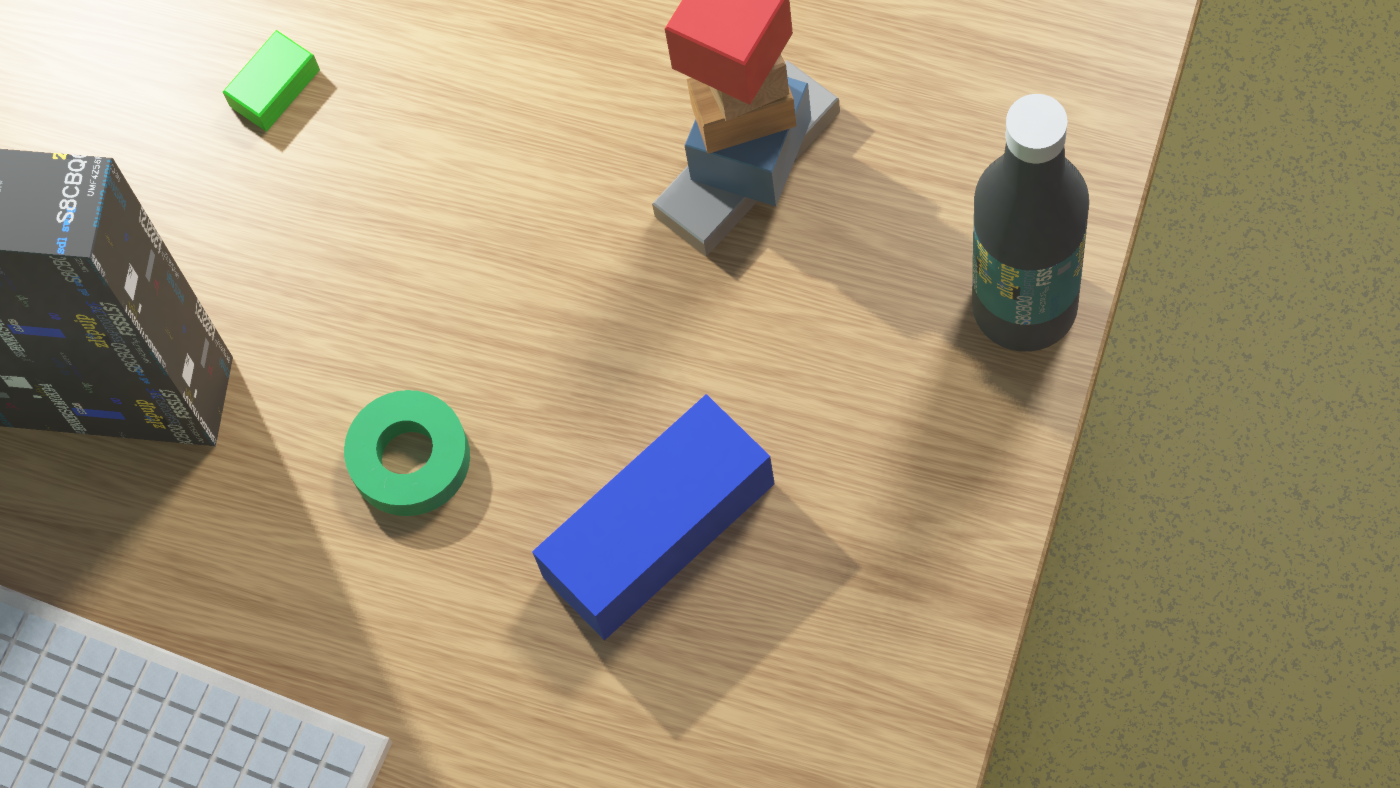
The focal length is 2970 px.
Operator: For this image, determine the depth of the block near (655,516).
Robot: Its depth is about 1.60 m.
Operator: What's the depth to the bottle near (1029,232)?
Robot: Somewhere near 1.53 m.
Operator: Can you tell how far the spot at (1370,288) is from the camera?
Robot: It's roughly 2.51 m from the lens.
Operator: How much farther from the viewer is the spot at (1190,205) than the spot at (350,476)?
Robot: The spot at (1190,205) is 0.90 m farther back.
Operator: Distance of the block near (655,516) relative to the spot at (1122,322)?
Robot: About 1.00 m.
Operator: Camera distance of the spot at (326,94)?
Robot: Depth: 1.76 m.
